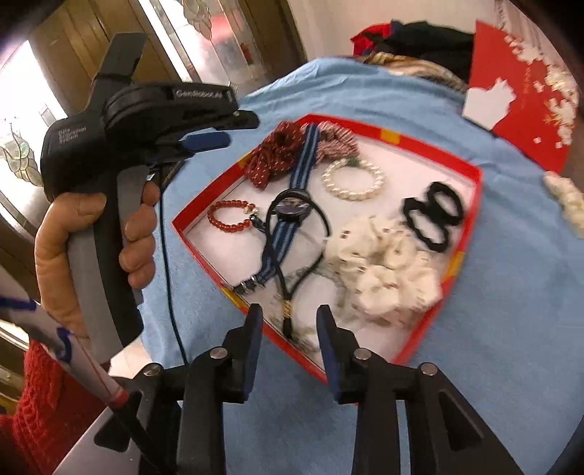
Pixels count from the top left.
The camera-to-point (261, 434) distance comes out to 13 cm.
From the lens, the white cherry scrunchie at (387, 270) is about 14 cm away.
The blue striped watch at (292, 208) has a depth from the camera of 21 cm.
